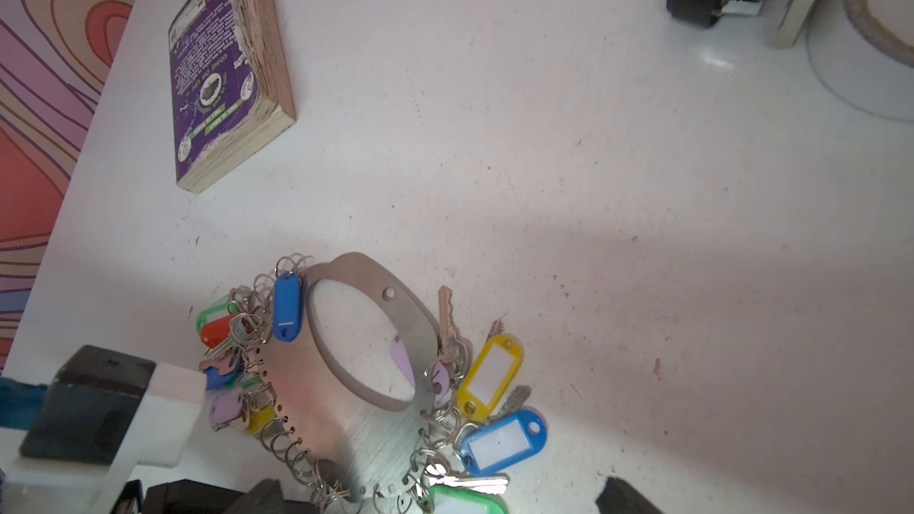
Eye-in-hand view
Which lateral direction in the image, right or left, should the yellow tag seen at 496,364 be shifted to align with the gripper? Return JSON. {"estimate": "left"}
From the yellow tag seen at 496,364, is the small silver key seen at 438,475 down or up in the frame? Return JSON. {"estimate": "down"}
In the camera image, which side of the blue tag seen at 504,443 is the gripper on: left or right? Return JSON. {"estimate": "left"}
